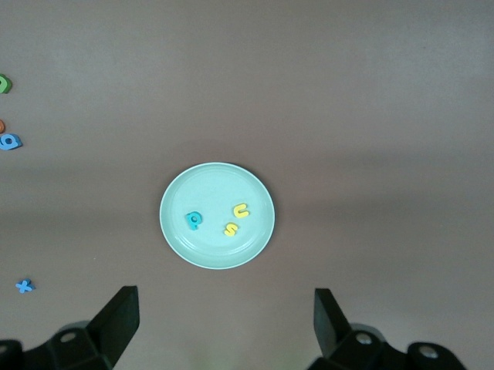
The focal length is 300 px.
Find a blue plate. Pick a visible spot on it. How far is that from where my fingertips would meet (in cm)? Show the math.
Where the fingertips would meet: pixel (229, 294), depth ≈ 16.4 cm
Blue plate: pixel (213, 234), depth ≈ 54.5 cm
Forward = object depth − fingertip depth = 54.5 − 16.4 = 38.1 cm
Right of the fingertips ≈ -5.4 cm
Down from the fingertips ≈ 2.9 cm
Total distance = √(forward² + right² + down²) = √(38.1² + (-5.4)² + 2.9²) = 38.6 cm
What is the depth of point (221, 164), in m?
0.49
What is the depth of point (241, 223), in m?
0.54
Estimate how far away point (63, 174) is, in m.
0.51
